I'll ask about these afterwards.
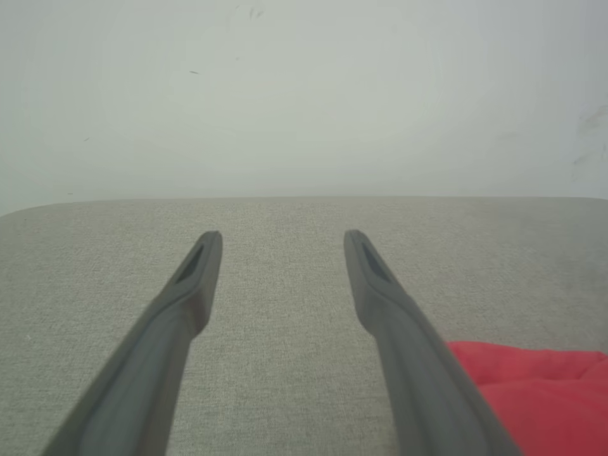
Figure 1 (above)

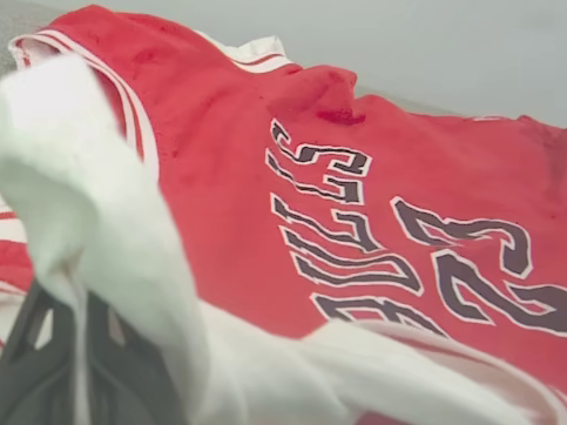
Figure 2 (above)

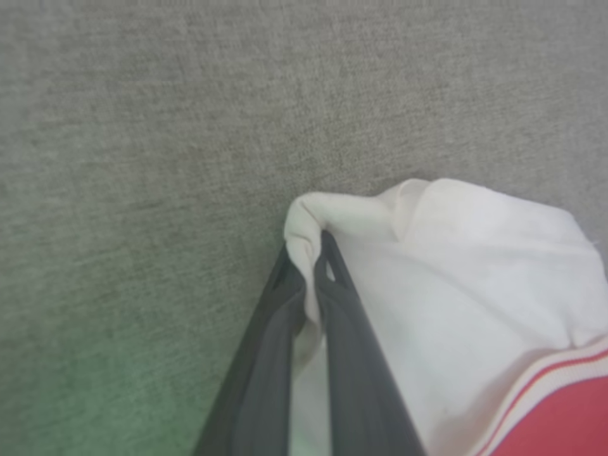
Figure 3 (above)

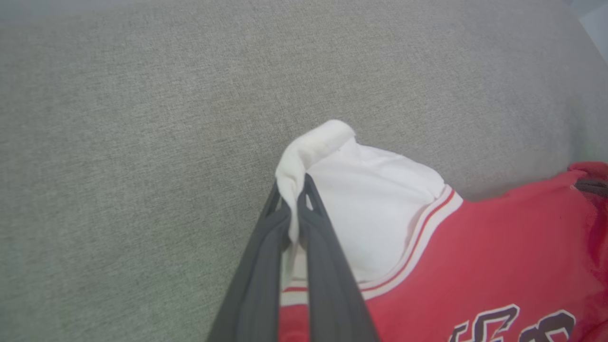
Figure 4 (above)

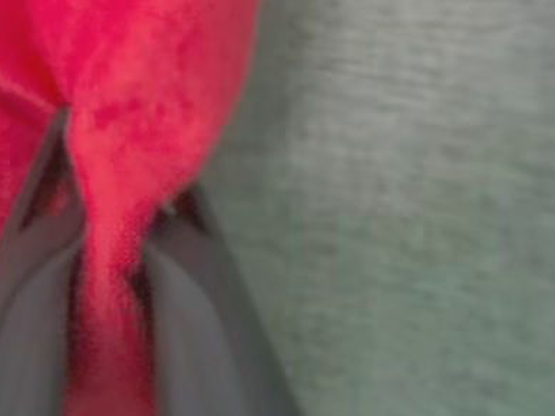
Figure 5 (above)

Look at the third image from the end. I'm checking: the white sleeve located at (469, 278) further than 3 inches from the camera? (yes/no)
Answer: Yes
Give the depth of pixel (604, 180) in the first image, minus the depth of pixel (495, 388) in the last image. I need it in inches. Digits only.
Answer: 25.0
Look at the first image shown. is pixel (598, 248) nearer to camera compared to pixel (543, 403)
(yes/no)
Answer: No
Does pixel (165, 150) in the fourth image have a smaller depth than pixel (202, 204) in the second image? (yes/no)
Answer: Yes
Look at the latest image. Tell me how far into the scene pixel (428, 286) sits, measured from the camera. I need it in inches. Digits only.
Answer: 4.6
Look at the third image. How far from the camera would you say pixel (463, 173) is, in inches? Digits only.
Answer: 4.3
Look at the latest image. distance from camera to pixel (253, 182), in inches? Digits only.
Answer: 4.6
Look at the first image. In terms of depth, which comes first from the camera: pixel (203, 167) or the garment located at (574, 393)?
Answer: garment located at (574, 393)
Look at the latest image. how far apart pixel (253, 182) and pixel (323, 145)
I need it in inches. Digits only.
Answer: 0.5
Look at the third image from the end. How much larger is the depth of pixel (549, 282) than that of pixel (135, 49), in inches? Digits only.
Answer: 1.3
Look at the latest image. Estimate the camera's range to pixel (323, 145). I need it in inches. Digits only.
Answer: 4.4
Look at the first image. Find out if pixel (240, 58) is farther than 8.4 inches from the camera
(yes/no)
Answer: Yes
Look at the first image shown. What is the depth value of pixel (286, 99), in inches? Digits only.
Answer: 22.1
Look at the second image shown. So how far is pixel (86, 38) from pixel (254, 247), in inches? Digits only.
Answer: 6.2
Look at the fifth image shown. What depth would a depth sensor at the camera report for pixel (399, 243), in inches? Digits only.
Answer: 4.5
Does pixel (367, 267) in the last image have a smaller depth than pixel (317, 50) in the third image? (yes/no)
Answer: No
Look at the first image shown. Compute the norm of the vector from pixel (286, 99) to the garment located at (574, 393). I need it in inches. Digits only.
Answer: 21.3
